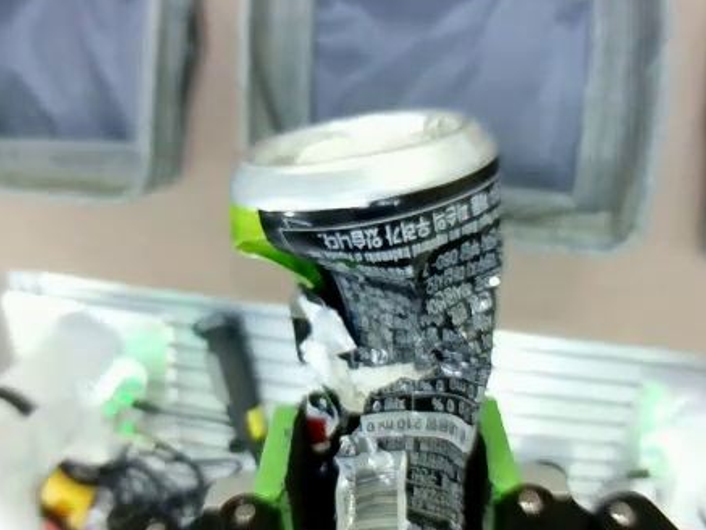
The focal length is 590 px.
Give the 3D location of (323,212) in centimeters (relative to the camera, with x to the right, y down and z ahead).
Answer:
(-0.5, -0.9, 9.7)

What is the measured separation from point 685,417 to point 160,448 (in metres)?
0.676

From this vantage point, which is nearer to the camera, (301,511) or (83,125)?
(301,511)

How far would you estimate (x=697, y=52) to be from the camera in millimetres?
407

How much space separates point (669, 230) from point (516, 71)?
189mm

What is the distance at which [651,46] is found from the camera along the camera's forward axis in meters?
0.361

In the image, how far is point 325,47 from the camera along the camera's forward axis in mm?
437

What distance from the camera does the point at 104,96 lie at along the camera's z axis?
47.2 centimetres

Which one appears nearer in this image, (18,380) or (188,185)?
(188,185)

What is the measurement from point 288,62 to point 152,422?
20.21 inches

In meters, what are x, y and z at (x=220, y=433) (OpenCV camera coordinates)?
(-0.172, 0.218, 0.735)

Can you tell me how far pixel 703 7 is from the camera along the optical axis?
0.393 meters

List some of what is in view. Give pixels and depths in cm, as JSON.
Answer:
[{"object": "crushed dark silver-black can", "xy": [383, 322], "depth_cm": 10.5}]

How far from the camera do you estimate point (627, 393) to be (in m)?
0.664

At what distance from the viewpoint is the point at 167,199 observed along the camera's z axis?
0.503 meters

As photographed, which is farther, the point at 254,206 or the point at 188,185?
the point at 188,185

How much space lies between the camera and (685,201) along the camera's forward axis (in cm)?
44.7

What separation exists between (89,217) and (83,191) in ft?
0.278
